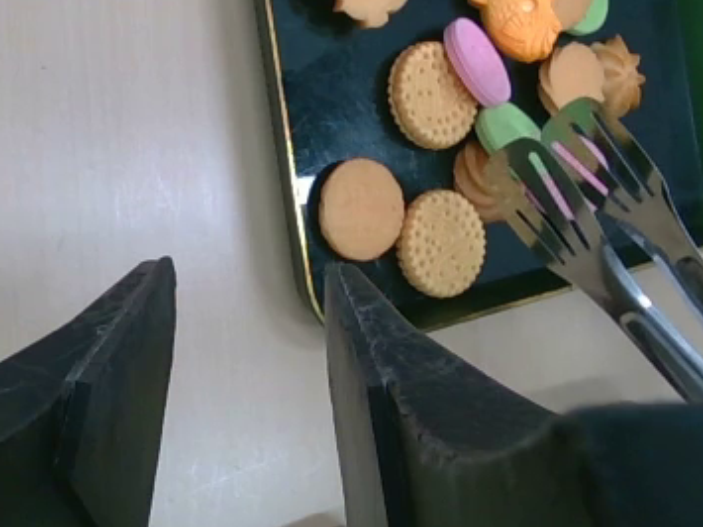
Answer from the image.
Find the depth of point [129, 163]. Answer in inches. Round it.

11 inches

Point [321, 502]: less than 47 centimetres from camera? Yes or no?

yes

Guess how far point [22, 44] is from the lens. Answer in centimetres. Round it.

26 centimetres

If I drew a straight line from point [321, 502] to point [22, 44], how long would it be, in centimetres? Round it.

21 centimetres

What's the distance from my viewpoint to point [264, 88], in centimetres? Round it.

31 centimetres

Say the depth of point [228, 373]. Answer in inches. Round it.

12 inches

